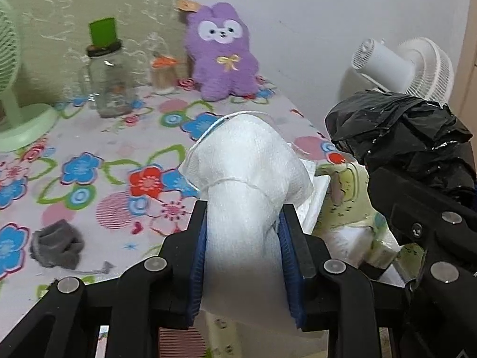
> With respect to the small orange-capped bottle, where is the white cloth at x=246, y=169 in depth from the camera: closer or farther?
closer
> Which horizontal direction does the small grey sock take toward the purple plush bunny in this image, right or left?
right
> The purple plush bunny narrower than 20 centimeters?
yes
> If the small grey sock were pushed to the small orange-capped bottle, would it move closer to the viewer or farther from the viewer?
farther
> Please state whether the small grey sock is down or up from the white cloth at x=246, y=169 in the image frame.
down
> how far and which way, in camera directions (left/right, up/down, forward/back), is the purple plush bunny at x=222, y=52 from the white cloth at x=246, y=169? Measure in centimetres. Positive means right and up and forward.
[-4.0, 18.0, 45.5]
